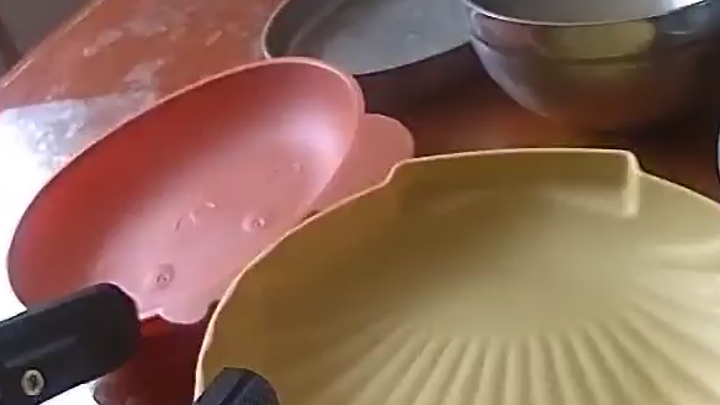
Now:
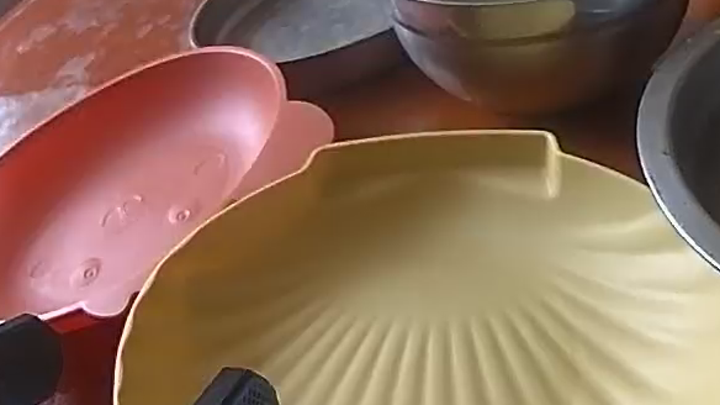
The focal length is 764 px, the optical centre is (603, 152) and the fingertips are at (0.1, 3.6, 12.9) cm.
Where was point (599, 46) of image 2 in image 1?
[679, 67]
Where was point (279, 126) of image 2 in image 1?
[358, 139]
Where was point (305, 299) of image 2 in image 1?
[384, 312]
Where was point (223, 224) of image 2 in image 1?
[305, 236]
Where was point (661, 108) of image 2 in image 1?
out of view
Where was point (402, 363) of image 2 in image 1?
[482, 378]
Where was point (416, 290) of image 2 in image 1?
[495, 306]
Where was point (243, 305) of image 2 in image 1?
[322, 317]
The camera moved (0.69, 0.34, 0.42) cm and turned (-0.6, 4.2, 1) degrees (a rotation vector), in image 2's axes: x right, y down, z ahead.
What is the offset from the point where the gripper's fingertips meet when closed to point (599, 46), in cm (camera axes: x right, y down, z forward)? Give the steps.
Match in image 1: (679, 67)
Lens distortion: small
Without the rotation = (679, 67) rotated by (0.6, -4.2, -1) degrees = (621, 58)
Disparity in x = 621 - 599 = 22 px
Pixels from centre = 621 - 603 = 18 px
Depth = (focal length · move right - pixels from centre · move ahead) / disparity = (764 · 0.69 - 18 · 0.42) / 22 = (527.16 - 7.56) / 22 = 519.6 / 22 = 23.6 cm
Right of the camera = (x - centre x) · depth / focal length = (599 - 603) · 23.6 / 764 = -0.1 cm
Down from the camera = (y - centre y) · depth / focal length = (46 - 152) · 23.6 / 764 = -3.3 cm
Offset = (right, down, depth) - fingertips = (-0.1, -3.3, 23.6) - (0.1, 3.6, 12.9) = (-0.2, -6.9, 10.7) cm
Between the fingers? no
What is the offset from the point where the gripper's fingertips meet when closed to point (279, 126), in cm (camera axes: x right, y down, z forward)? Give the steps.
Match in image 1: (358, 139)
Lens distortion: too large to triangulate
Depth ≈ 23.3 cm
Right of the camera ≈ -10.5 cm
Down from the camera ≈ -0.8 cm
Offset = (right, down, depth) - fingertips = (-10.5, -0.8, 23.3) - (0.1, 3.6, 12.9) = (-10.6, -4.4, 10.4) cm
Between the fingers? no
